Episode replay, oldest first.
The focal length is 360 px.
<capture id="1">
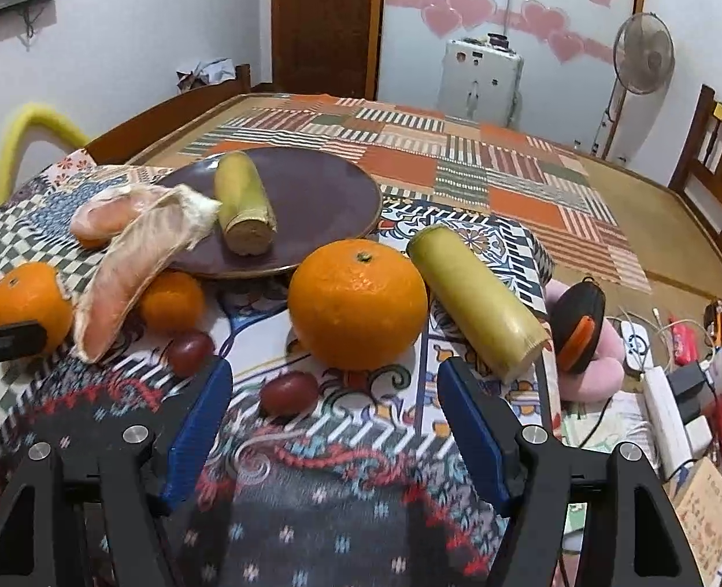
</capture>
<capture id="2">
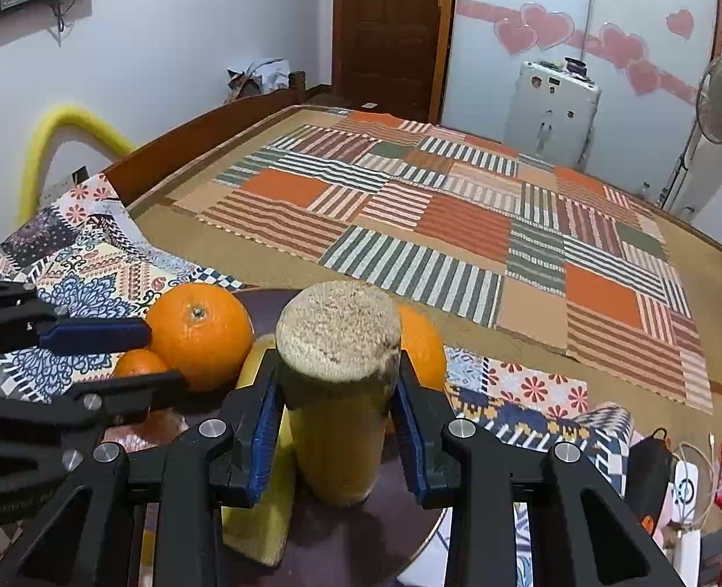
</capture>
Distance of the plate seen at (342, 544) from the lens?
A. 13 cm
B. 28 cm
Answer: A. 13 cm
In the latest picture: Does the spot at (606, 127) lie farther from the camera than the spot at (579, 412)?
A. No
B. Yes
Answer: B. Yes
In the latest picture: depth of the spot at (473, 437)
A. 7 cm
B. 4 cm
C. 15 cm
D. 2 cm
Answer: A. 7 cm
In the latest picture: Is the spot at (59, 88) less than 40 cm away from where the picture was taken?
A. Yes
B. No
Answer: B. No
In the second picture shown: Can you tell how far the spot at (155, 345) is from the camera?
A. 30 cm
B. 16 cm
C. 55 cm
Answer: B. 16 cm
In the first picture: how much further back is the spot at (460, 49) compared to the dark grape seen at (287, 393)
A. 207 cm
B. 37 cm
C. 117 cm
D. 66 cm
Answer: C. 117 cm
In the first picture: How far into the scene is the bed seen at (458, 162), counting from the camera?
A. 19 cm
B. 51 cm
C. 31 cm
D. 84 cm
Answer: D. 84 cm
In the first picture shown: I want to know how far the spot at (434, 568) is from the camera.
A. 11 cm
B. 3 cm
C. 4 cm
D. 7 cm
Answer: A. 11 cm
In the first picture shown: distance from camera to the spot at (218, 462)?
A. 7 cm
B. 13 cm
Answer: B. 13 cm
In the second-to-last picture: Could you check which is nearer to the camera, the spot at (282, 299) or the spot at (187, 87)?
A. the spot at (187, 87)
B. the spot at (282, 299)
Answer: B. the spot at (282, 299)
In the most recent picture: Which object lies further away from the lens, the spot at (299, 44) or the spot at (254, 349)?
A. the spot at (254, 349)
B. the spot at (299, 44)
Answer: B. the spot at (299, 44)
